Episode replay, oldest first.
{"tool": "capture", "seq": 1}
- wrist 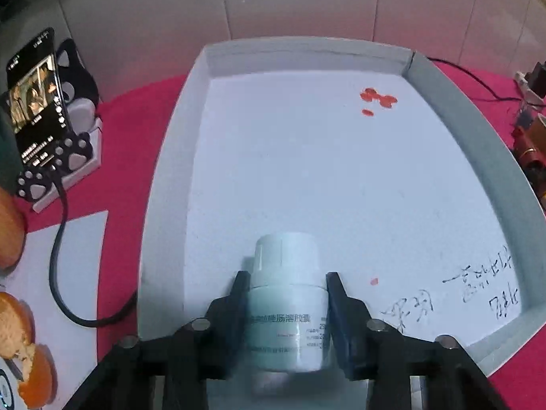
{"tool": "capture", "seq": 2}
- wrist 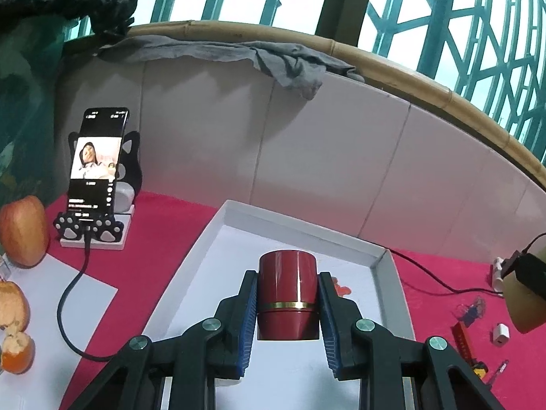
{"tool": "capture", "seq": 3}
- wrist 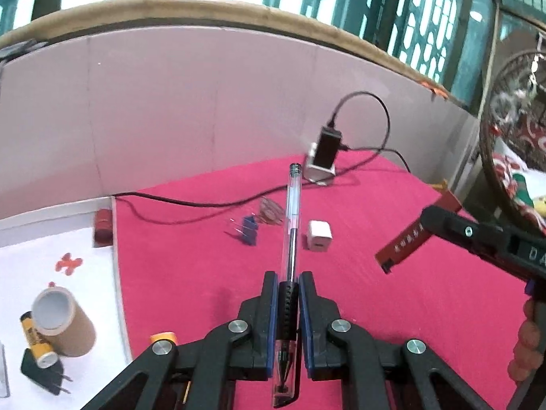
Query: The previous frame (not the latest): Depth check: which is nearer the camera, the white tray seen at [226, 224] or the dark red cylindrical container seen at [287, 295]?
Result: dark red cylindrical container
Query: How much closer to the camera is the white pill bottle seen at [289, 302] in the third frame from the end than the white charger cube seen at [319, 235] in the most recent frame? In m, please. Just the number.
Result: 0.207
